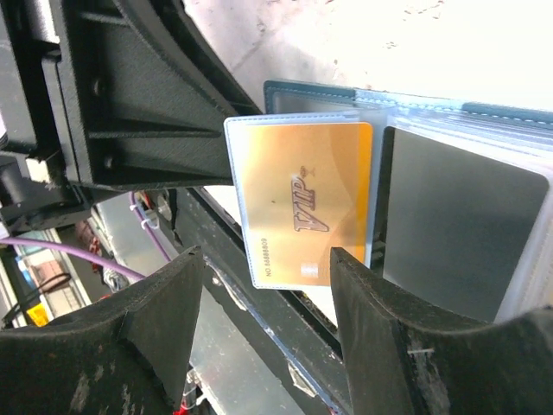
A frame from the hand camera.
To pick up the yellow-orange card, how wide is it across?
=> 2.2 inches.
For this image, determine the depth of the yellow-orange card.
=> 5.4 inches.
